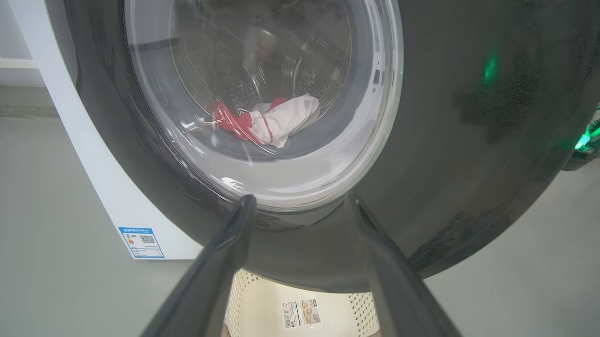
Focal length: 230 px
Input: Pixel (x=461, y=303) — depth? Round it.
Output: It's about 55cm away.
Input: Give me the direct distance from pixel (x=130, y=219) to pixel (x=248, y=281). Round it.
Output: Roughly 29cm in a straight line.
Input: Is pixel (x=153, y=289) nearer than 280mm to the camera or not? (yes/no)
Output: No.
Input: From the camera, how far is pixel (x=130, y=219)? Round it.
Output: Close to 47cm.
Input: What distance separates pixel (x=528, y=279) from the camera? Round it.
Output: That's 61cm.
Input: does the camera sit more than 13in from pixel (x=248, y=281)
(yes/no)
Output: Yes.
